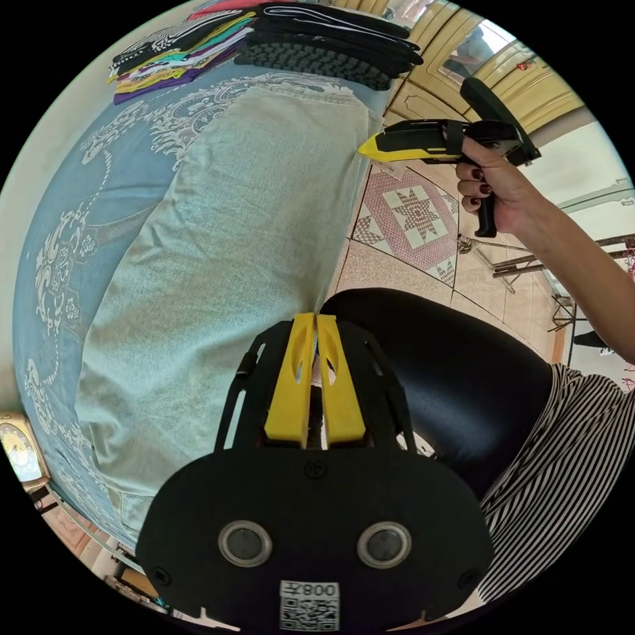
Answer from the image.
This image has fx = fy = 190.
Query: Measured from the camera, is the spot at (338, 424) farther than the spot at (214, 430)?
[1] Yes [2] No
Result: 2
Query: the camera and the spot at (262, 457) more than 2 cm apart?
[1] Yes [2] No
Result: 1
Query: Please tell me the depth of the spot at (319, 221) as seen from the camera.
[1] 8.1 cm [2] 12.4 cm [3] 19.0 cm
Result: 3
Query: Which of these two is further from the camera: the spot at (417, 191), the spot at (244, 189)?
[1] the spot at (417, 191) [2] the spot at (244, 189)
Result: 1
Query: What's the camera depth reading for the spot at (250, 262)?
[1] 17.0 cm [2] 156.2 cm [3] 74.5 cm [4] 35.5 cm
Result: 1
